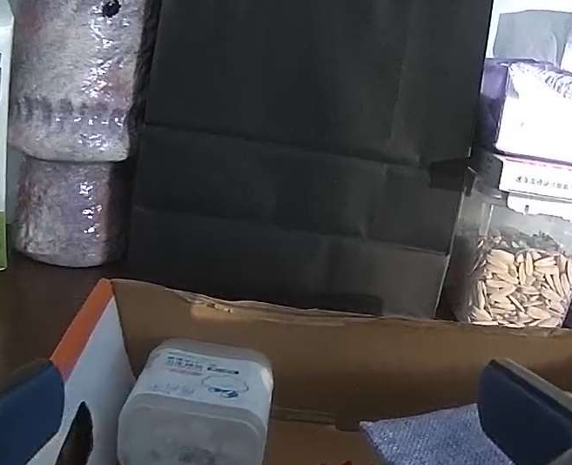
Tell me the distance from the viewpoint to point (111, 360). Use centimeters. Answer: 31.2 centimeters.
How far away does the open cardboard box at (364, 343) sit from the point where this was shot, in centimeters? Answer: 34.4 centimeters.
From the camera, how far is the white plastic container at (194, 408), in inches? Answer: 10.5 inches.
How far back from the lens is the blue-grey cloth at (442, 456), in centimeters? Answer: 25.2 centimeters.
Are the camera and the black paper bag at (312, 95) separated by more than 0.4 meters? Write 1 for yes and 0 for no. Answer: 1
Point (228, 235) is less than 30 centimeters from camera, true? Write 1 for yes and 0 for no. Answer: 0
